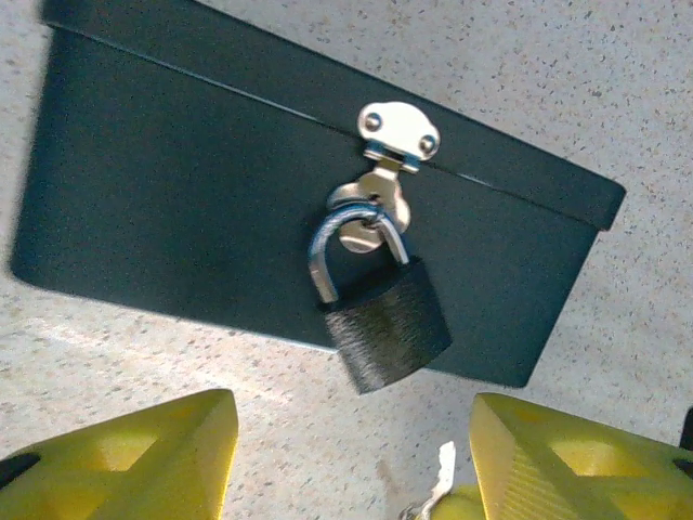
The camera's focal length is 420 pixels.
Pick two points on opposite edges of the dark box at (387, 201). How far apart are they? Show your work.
Physical span ≈ 15.9 cm
Opposite edges: (37, 127), (591, 244)
Apparent span = sqrt((591 - 37)^2 + (244 - 127)^2) = 566 px
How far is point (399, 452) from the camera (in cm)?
29.8
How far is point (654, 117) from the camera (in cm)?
28.3
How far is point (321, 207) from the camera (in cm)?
11.1
